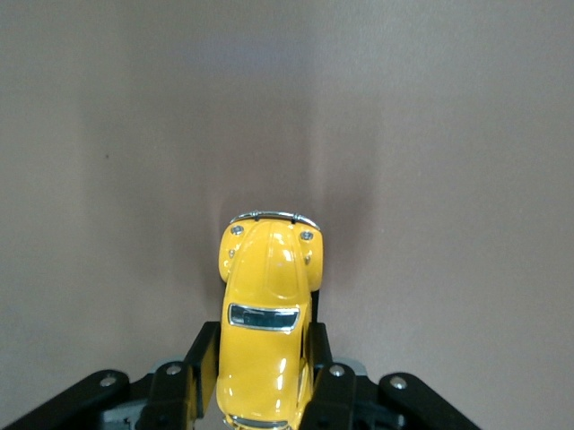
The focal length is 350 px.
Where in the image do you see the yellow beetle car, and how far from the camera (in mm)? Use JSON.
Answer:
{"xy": [267, 322], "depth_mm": 139}

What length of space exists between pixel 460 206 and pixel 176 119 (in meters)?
0.144

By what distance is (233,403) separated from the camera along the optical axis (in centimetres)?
14.2

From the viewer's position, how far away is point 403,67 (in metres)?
0.160

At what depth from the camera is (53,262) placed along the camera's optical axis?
180 millimetres

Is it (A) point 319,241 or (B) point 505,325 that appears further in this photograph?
(B) point 505,325

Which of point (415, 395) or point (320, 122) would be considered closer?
point (415, 395)

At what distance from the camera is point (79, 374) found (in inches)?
7.40

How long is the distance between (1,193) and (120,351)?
102 millimetres

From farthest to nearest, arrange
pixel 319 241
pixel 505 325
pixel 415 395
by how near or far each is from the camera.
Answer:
1. pixel 505 325
2. pixel 319 241
3. pixel 415 395

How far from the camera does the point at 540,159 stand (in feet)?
0.532

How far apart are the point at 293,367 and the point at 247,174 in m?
0.090

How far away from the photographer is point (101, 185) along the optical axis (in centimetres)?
17.4

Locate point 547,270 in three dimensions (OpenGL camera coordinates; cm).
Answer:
(12.7, -2.7, -16.9)

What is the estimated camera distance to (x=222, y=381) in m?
0.143

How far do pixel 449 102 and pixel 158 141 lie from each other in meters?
0.140

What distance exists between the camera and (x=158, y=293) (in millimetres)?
180

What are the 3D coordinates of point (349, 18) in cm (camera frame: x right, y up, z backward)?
(2.8, 9.1, -15.8)
